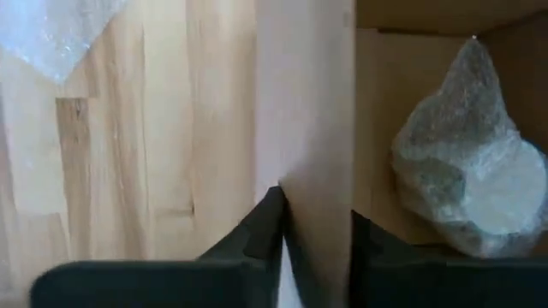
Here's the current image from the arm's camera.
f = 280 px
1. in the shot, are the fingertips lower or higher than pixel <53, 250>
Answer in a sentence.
In the shot, the fingertips appear higher than pixel <53, 250>.
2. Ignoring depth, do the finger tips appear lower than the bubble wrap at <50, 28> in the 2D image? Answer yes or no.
Yes.
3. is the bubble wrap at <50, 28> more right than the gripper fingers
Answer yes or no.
No
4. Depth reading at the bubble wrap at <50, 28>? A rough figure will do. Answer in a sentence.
The camera is separated from the bubble wrap at <50, 28> by 265 mm.
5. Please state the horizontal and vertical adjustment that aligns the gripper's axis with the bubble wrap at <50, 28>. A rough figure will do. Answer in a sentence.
Aligning the claw with the bubble wrap at <50, 28> in the tool frame takes 224 mm to the left and 77 mm up.
